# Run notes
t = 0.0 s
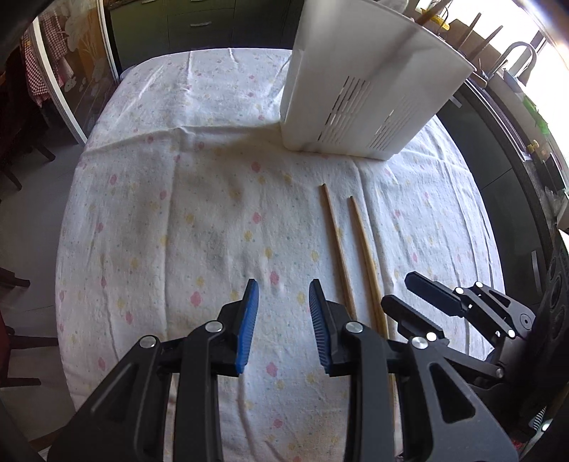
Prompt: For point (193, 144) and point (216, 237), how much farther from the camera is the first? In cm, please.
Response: Behind point (216, 237), at a greater camera distance, sits point (193, 144), by 2.5 cm.

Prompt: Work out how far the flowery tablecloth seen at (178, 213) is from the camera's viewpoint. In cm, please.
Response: Measured from the camera, the flowery tablecloth seen at (178, 213) is 16.3 cm away.

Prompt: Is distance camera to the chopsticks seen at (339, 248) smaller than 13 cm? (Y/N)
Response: N.

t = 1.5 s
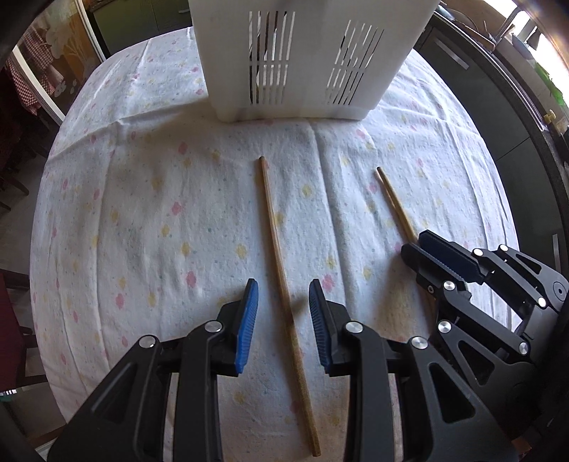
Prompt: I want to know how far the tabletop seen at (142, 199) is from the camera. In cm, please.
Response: Judging by eye, the tabletop seen at (142, 199) is 13.5 cm from the camera.

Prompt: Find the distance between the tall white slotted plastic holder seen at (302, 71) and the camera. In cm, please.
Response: Along the camera's viewing axis, the tall white slotted plastic holder seen at (302, 71) is 11.3 cm out.

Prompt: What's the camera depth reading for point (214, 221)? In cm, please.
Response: The camera sees point (214, 221) at a depth of 13.6 cm.

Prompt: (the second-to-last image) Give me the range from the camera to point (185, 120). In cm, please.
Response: The estimated depth of point (185, 120) from the camera is 19.6 cm.

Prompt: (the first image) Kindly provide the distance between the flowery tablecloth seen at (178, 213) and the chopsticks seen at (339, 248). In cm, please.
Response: The Euclidean distance from the flowery tablecloth seen at (178, 213) to the chopsticks seen at (339, 248) measures 13.6 cm.

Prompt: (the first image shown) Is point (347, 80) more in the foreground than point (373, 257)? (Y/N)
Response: Y.

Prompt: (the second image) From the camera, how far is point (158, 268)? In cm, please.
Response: In camera coordinates, point (158, 268) has a depth of 12.5 cm.

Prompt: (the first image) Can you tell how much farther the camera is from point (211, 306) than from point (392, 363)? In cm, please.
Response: From the viewpoint, point (211, 306) is farther than point (392, 363) by approximately 8.3 cm.

